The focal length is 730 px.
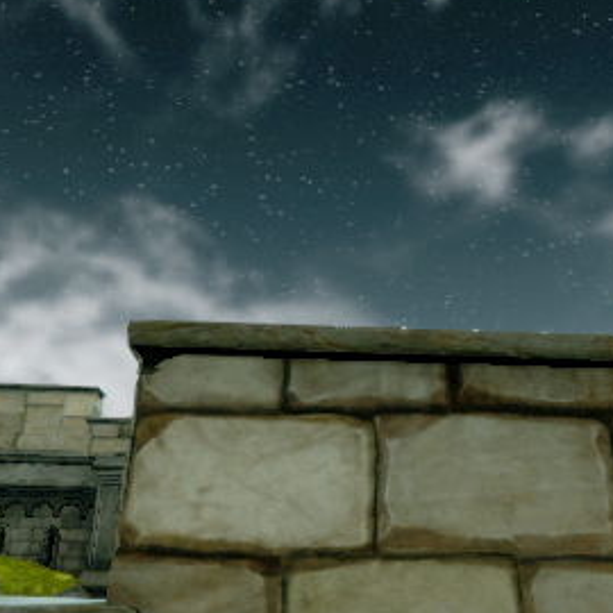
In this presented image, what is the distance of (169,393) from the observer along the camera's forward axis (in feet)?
6.58

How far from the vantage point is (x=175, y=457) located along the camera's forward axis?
74.9 inches

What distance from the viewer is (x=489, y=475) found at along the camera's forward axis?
6.31ft

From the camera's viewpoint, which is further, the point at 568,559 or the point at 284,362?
the point at 284,362

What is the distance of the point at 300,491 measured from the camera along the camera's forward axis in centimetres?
187

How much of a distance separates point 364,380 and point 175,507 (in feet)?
2.07

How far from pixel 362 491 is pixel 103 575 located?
12577 mm

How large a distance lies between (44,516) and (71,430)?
1821 mm

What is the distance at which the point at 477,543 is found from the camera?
5.99ft

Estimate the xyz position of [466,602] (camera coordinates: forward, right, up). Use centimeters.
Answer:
(174, 40, -74)

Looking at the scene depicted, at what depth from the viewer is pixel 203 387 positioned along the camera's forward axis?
2008 mm

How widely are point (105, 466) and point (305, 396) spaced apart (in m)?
12.8

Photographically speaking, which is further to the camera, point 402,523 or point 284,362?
point 284,362

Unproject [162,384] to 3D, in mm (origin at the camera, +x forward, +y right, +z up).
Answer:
(2020, -409, -233)

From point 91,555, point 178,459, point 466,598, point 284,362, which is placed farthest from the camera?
point 91,555

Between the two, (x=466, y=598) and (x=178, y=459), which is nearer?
(x=466, y=598)

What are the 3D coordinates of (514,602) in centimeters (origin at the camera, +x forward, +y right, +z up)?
(175, 51, -74)

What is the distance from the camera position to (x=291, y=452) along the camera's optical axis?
193cm

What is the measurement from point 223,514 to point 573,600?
0.90 m

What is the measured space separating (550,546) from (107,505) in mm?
13233

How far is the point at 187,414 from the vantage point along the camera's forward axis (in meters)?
1.97

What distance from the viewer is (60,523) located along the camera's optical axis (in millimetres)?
13807

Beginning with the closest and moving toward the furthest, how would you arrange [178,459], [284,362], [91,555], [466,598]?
1. [466,598]
2. [178,459]
3. [284,362]
4. [91,555]
